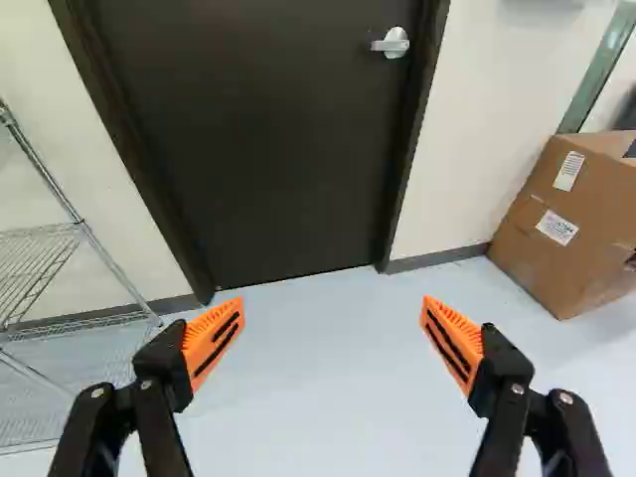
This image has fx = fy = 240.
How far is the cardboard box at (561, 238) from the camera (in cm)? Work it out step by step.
Actual size ≈ 83.4 cm
Edge pixels: (561, 134), (561, 319)
Size in pixels = 319 − 134 = 185 px
Distance = focal length × actual size / size in pixels = 240 × 83.4 / 185 = 108.2 cm
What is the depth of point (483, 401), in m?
0.111
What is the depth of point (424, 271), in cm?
133.7
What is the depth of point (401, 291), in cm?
121.7
